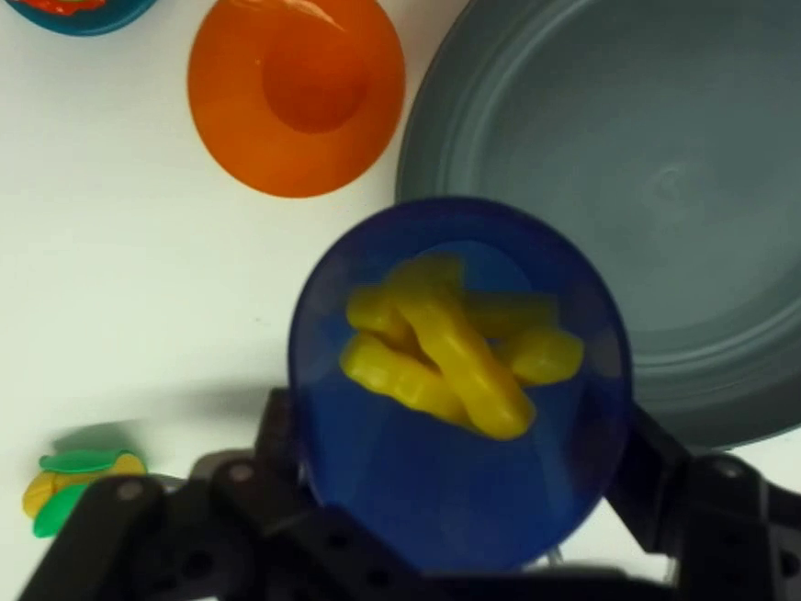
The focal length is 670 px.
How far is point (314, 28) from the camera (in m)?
0.287
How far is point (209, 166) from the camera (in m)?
0.330
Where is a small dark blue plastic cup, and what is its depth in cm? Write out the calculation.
Position in the image: (468, 499)
Endpoints: (292, 392), (630, 377)
Apparent size = √((630 − 292)² + (392 − 377)²) = 338 px
Actual size ≈ 7.2 cm
Distance = focal length × actual size / apparent size = 670 × 7.2 / 338 = 14.3 cm
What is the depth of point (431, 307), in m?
0.143
